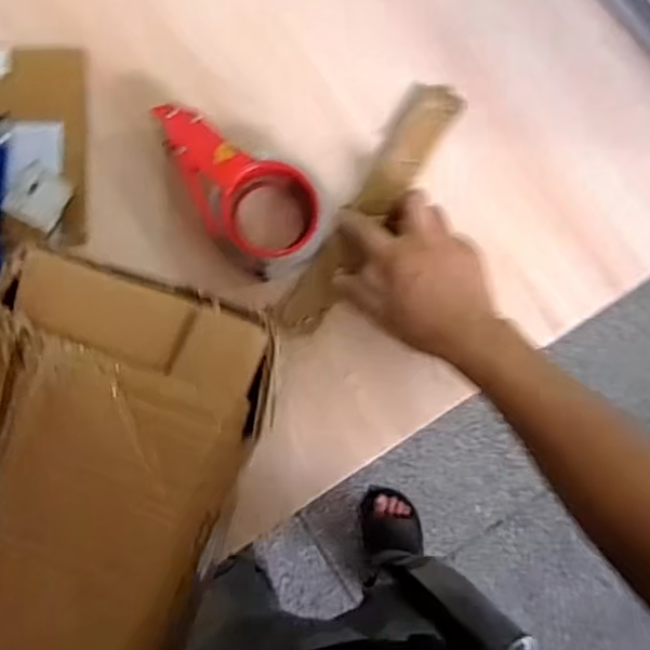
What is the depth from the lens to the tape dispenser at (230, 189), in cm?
58.8
